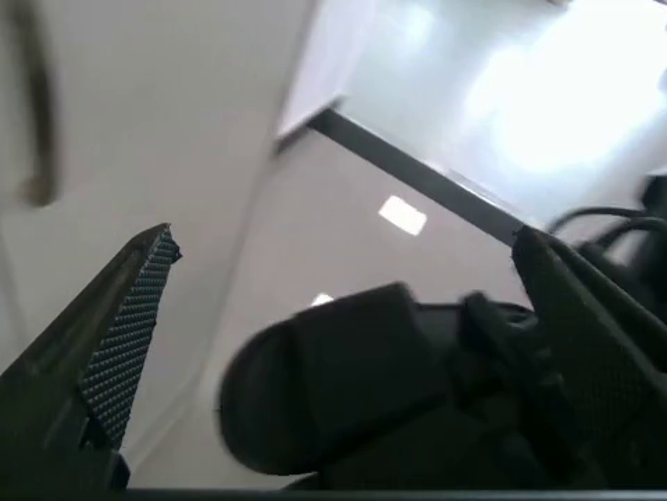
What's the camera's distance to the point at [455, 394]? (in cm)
25.2 cm.
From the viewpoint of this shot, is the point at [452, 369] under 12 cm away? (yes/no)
No.
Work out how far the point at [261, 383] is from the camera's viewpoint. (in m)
0.258 m.
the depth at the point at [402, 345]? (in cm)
25.8 cm.
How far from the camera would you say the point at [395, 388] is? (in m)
0.246 m.
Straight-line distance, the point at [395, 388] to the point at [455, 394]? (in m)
0.035 m.
